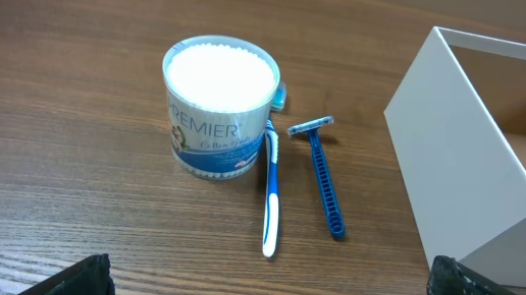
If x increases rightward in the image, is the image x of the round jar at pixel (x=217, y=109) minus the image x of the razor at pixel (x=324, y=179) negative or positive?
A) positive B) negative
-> B) negative
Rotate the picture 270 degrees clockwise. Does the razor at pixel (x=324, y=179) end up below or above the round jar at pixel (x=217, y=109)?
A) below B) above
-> B) above
